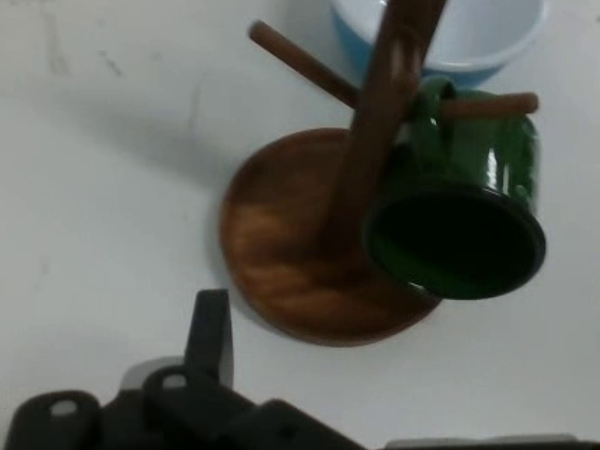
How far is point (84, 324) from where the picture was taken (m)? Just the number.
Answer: 0.470
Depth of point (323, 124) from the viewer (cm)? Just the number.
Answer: 56.6
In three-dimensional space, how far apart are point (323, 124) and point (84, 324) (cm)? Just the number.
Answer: 20.6
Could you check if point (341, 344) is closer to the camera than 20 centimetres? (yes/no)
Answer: no
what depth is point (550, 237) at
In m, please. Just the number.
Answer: 0.545
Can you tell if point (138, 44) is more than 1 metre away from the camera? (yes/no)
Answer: no
